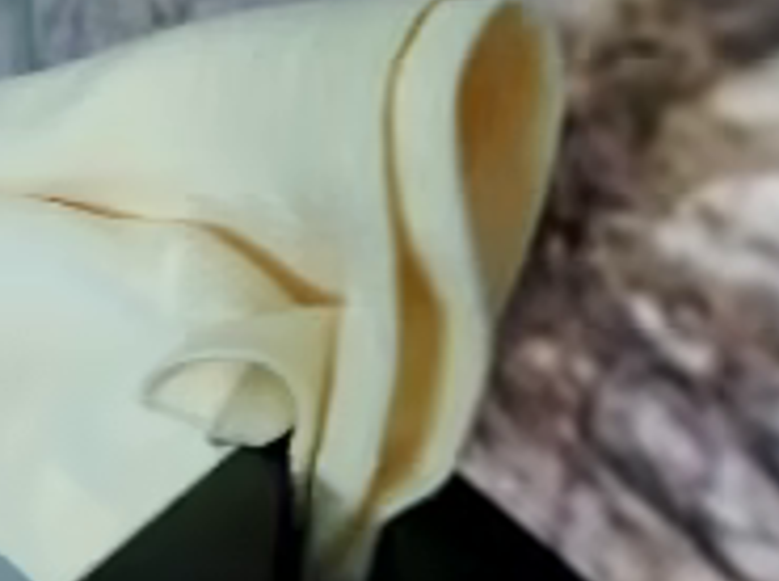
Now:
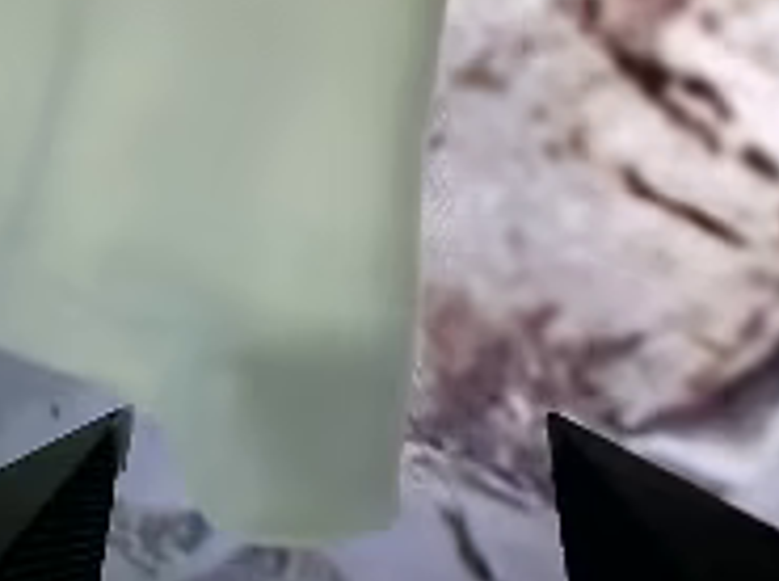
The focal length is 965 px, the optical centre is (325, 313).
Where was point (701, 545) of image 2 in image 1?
on the gripper
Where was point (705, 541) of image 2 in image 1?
on the gripper
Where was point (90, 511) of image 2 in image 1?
on the gripper
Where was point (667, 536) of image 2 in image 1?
on the gripper
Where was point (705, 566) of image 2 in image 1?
on the gripper
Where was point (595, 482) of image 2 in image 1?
on the gripper
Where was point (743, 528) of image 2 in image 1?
on the gripper
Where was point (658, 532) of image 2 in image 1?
on the gripper
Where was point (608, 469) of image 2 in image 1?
on the gripper
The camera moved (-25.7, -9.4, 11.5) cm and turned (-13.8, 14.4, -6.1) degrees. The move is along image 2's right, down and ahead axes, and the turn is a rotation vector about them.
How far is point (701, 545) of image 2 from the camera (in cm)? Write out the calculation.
In image 1: it moves with the camera, so can't triangulate
Depth by eye ~ 14.1 cm
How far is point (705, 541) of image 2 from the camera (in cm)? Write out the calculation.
In image 1: it moves with the camera, so can't triangulate
Depth by eye ~ 14.2 cm
